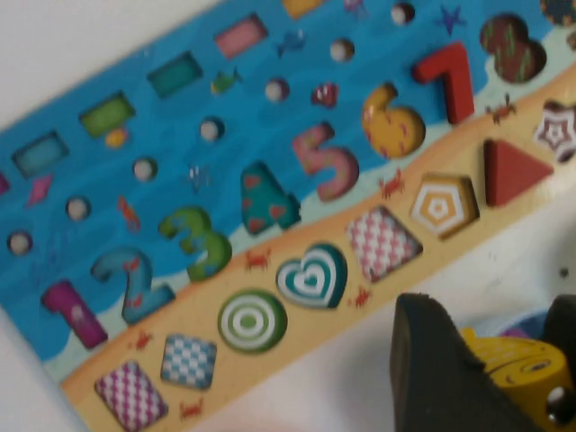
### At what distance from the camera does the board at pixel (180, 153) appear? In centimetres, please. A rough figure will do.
29

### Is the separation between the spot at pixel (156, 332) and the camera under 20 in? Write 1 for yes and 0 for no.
1

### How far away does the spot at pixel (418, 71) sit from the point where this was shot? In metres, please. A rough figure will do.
0.29

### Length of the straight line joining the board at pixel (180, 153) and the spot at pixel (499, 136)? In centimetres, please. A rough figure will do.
17

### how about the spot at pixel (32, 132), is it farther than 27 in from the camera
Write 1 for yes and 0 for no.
0

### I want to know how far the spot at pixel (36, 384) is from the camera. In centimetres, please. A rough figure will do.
28

